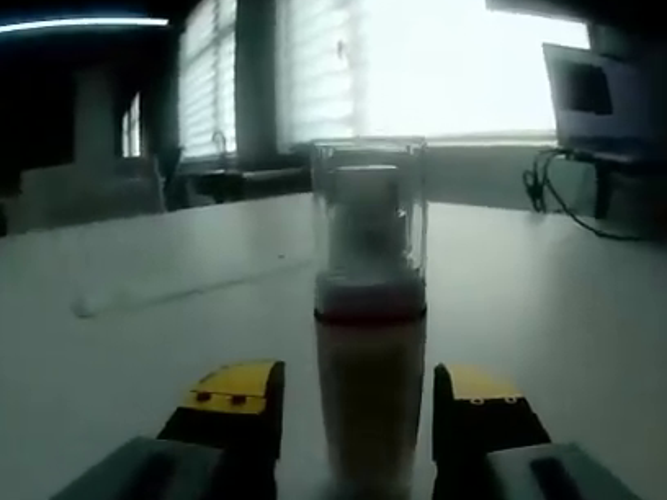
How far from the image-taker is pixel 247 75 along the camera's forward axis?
7.055ft

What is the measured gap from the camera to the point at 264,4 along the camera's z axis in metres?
1.90

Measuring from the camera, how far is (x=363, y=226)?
0.262ft

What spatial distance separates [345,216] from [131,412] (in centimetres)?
15.7

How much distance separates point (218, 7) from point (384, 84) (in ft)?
6.87

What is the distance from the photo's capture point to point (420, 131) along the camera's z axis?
4.305 ft

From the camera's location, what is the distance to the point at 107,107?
3363mm

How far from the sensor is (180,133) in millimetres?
3200

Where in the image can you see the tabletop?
(661, 345)

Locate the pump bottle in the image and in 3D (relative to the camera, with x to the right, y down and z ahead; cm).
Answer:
(370,363), at (0.9, 2.9, 8.5)

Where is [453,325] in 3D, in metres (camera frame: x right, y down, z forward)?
(0.084, 0.055, 0.234)

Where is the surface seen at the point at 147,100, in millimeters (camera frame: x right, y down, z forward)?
(-2395, -1857, 3738)

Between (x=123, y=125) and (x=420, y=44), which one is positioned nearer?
(x=420, y=44)

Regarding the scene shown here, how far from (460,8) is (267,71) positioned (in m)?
1.33

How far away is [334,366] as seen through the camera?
0.09 meters

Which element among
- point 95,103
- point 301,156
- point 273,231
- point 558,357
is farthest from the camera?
point 95,103

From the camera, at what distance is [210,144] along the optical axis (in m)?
2.72

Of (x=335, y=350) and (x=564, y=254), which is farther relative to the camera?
(x=564, y=254)

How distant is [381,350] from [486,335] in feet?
0.54
